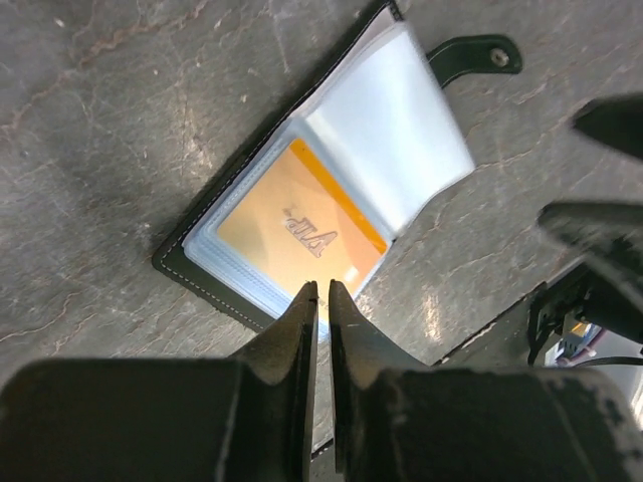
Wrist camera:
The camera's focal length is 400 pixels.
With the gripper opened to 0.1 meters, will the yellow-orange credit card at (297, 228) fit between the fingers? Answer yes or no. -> Yes.
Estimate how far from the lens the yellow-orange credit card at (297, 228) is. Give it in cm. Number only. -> 18.1
